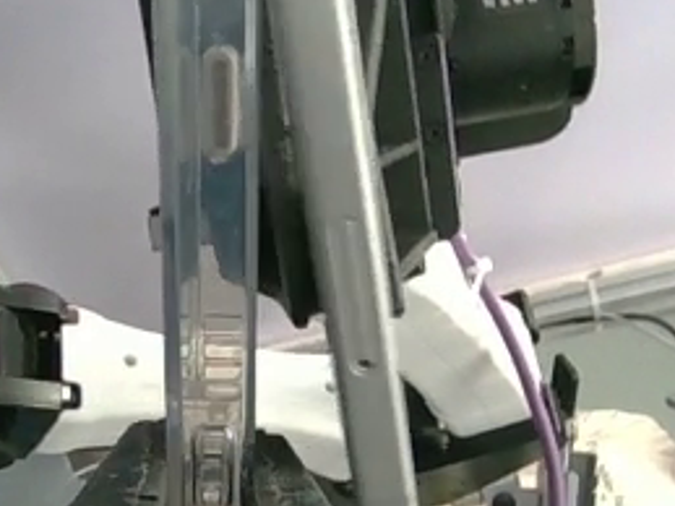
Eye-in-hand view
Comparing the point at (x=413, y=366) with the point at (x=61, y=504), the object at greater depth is the point at (x=61, y=504).
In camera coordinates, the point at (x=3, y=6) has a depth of 26.8 inches.
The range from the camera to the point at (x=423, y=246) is 9.5 inches.
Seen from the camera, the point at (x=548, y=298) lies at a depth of 32.7 inches.
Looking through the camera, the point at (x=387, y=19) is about 9.6 inches away.
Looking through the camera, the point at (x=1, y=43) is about 27.4 inches away.
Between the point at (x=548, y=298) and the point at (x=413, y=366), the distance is 13.8 inches.
